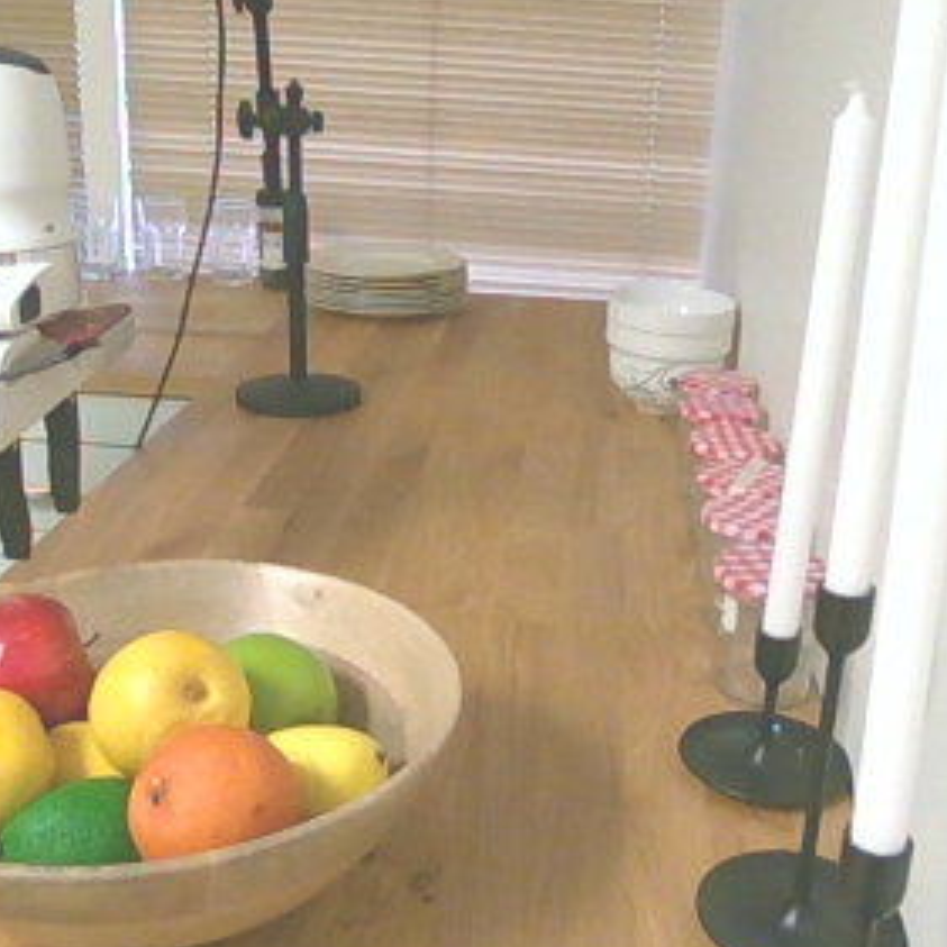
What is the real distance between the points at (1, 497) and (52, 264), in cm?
16.8
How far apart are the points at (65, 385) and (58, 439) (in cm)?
5.3
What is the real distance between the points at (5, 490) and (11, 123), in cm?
25.1
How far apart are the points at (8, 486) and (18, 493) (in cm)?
0.8
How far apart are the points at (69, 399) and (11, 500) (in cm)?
11.1
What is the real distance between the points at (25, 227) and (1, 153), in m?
0.051
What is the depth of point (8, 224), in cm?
87.4
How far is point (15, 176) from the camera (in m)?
0.863
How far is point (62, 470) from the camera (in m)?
1.015
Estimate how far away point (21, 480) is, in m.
0.924
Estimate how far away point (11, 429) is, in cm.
88.7
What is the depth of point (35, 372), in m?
0.921
